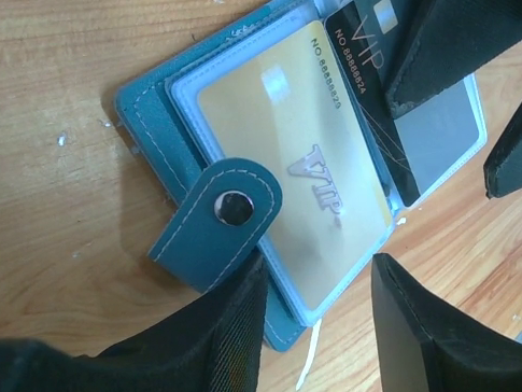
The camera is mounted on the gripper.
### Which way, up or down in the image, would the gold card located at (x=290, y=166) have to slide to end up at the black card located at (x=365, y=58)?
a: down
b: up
b

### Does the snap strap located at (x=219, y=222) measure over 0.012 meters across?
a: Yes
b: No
a

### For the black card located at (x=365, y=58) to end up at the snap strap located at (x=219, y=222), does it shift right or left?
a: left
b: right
a

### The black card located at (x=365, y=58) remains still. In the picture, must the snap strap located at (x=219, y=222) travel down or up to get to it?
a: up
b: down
a

